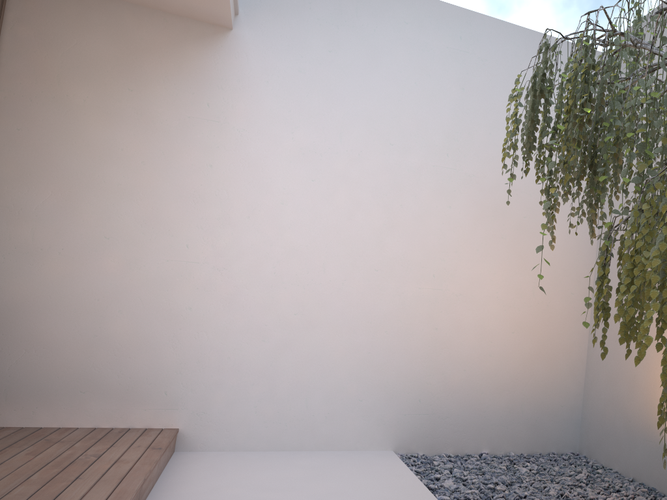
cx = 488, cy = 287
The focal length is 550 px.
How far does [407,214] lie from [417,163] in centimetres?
37

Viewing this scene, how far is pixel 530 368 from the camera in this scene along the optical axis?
4.15 meters

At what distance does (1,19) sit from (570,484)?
165 inches

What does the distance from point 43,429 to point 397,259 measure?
7.09 feet

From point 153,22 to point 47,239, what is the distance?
4.59 ft

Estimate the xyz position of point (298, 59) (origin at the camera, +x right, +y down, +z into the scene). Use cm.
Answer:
(-126, -148, 357)

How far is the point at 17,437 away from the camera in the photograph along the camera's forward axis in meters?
2.76

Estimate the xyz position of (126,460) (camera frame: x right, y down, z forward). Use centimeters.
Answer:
(-165, 80, 252)

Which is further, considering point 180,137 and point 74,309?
point 180,137

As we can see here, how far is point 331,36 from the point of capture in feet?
12.0

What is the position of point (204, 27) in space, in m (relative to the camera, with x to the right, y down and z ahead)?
(-1.77, -1.59, 3.36)

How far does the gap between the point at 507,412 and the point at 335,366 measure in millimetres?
1305

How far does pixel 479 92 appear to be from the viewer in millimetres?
4049

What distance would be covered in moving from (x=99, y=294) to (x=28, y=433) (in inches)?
31.0

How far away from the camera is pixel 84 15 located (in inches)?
123

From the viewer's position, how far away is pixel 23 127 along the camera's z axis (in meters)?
3.00

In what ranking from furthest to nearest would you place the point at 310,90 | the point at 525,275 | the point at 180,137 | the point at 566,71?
1. the point at 525,275
2. the point at 310,90
3. the point at 180,137
4. the point at 566,71

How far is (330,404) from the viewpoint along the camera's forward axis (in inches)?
141

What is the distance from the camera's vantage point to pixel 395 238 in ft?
12.4

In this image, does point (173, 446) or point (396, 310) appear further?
point (396, 310)

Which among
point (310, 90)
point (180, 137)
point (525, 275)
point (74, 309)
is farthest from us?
point (525, 275)

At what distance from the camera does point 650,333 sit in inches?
145
